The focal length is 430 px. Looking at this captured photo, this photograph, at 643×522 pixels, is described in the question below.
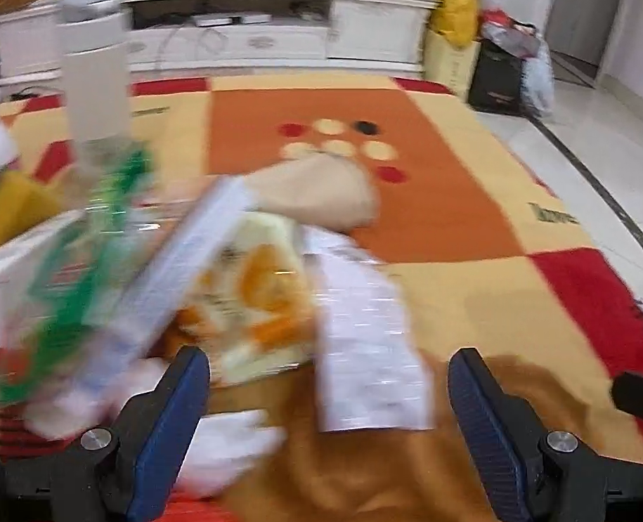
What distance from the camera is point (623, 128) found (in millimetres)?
2107

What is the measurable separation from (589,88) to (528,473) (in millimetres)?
3531

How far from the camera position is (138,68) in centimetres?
154.7

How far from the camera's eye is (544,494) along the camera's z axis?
0.063m

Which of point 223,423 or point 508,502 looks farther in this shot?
point 223,423

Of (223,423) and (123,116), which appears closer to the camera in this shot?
(223,423)

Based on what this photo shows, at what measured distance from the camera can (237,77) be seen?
542mm

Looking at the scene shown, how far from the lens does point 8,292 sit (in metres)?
0.168

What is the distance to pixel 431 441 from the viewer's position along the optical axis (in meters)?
0.211

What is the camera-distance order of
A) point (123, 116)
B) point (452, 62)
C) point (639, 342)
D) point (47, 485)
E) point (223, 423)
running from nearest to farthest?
point (47, 485)
point (223, 423)
point (639, 342)
point (123, 116)
point (452, 62)

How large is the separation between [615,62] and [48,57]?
371.7cm

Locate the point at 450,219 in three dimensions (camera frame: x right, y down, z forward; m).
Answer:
(0.108, -0.035, 0.352)

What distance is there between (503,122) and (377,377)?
74.71 inches

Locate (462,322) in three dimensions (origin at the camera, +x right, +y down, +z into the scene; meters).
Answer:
(0.092, 0.040, 0.273)

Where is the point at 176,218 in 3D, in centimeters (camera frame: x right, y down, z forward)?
(-6.7, -1.9, 19.2)

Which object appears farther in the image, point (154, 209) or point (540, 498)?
point (154, 209)

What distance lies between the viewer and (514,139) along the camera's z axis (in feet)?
5.443

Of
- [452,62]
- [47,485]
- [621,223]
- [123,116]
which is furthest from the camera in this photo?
[452,62]

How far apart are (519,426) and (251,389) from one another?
0.558 ft

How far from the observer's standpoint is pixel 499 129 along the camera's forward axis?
171.7 cm

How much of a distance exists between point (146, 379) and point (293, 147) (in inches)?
11.36

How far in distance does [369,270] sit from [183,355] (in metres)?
0.173

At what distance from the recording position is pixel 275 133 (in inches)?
17.07
